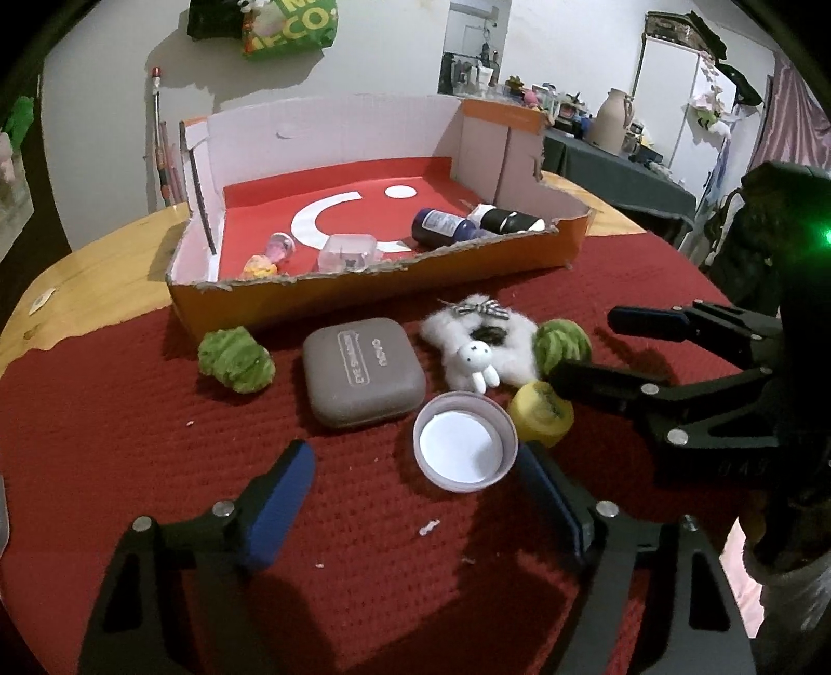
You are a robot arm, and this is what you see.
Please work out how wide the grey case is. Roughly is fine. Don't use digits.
five centimetres
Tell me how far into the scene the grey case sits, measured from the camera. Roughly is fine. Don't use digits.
thirteen centimetres
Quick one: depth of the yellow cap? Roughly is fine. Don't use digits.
thirteen centimetres
